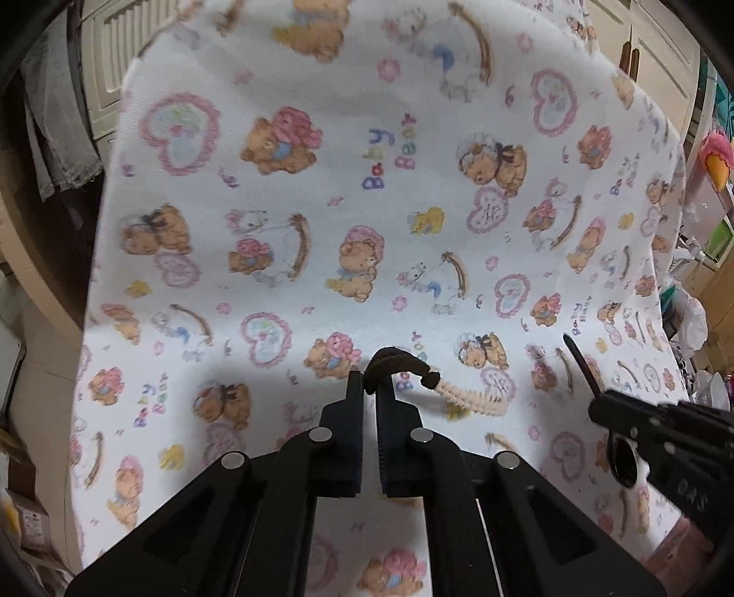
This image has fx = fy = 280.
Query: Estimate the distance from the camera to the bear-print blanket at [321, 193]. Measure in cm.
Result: Looks like 12.0cm.
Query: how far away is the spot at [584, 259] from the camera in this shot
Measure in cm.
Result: It's roughly 16.2cm from the lens.
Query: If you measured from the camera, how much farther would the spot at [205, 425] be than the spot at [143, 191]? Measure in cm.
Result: Just about 4.6cm.
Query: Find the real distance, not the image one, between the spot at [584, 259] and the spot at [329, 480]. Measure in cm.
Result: It comes to 21.5cm.
